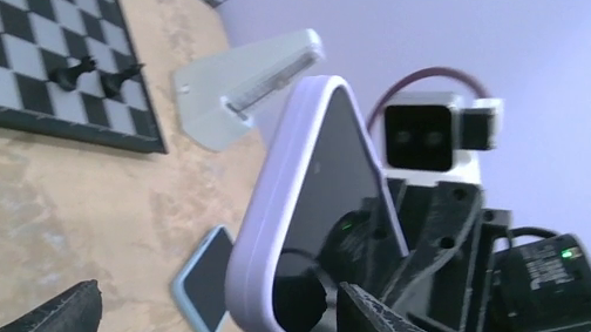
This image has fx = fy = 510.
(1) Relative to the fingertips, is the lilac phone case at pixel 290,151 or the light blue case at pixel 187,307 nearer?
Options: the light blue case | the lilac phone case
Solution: the lilac phone case
